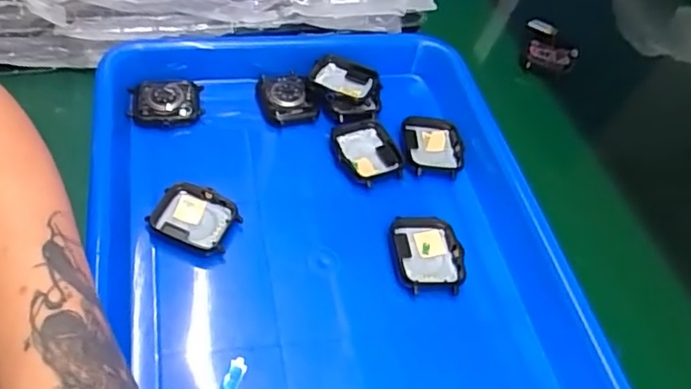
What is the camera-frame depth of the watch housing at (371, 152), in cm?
37.1
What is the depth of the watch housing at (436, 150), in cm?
37.9
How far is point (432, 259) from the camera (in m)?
0.324
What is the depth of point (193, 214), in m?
0.327
